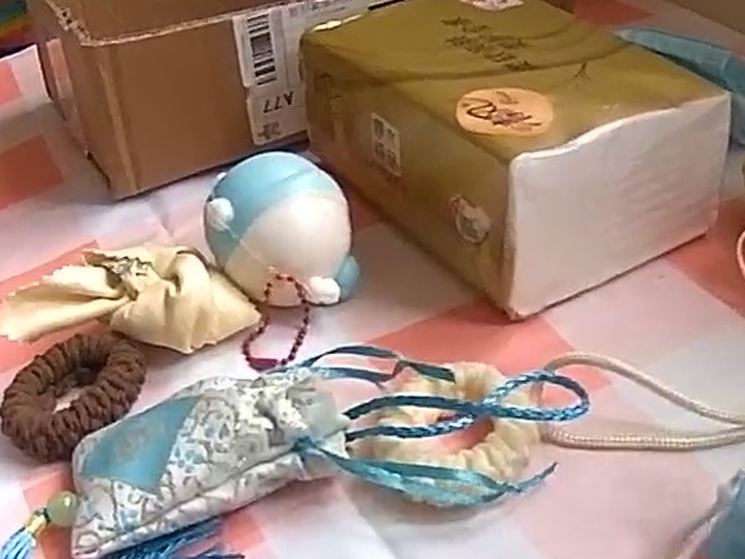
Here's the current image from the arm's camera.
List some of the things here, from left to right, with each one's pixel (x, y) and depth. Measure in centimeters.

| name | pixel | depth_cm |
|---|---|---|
| blue and white ball | [277, 224] | 27.8 |
| cream scrunchie | [506, 452] | 24.2 |

